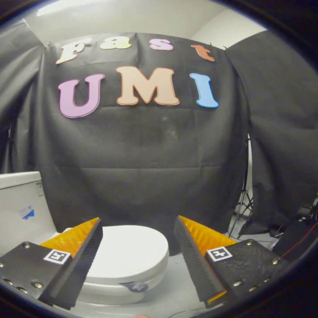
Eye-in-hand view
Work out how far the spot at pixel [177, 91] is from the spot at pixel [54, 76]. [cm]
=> 88.4 centimetres
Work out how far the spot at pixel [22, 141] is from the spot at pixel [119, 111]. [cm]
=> 62.6 centimetres
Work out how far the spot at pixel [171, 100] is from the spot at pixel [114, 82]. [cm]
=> 36.5 centimetres
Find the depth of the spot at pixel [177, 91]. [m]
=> 0.795 metres
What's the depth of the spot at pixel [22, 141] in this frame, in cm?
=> 55.8 centimetres
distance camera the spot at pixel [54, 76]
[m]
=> 0.677 metres
